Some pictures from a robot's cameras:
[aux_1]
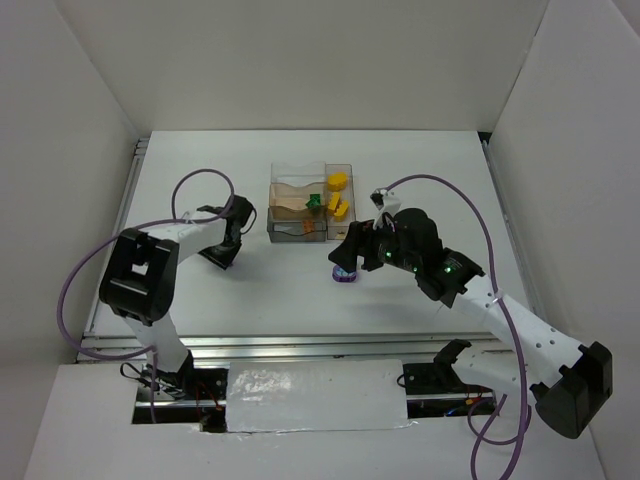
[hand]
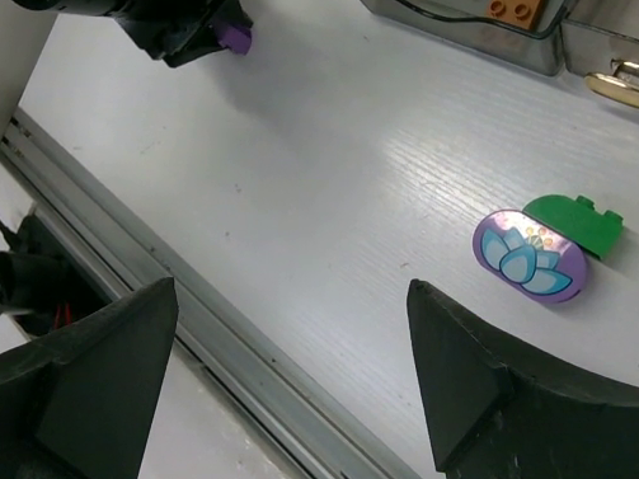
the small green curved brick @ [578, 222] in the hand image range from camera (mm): 268
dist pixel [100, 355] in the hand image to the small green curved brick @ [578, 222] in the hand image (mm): 251
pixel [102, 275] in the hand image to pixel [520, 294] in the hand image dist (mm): 392
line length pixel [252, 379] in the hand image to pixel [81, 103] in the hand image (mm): 377
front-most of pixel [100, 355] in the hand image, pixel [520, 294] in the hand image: pixel [100, 355] in the hand image
